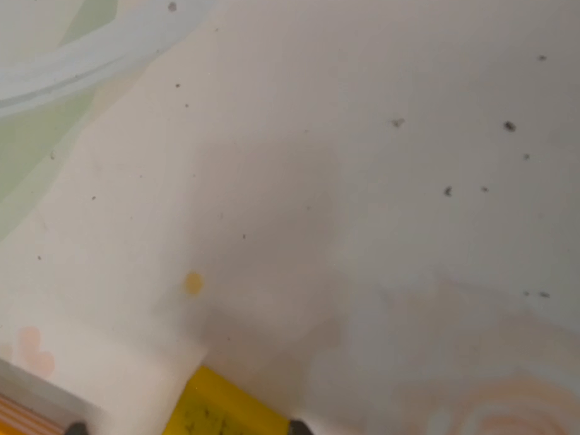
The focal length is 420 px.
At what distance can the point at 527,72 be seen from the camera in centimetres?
12.3

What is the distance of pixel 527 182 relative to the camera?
12.3cm

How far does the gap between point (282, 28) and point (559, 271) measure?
3.58 inches

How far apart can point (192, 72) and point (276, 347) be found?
0.08 metres

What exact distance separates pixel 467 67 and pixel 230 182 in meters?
0.07

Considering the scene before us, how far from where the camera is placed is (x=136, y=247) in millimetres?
126

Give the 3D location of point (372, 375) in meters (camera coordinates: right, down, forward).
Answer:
(0.020, 0.039, 0.125)

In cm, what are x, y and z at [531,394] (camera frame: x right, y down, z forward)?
(5.6, 4.0, 12.5)

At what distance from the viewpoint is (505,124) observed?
0.12 metres

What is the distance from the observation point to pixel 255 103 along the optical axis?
0.408ft

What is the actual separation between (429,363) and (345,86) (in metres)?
0.07

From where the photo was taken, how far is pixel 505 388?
0.409ft

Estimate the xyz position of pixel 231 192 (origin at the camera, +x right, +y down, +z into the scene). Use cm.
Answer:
(-1.8, -0.7, 12.5)

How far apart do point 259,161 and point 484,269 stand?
63 mm

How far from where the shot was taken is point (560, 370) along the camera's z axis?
12.4 cm

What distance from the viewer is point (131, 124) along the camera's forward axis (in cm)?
12.5

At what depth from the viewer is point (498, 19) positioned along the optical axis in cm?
12.3

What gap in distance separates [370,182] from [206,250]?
49 mm
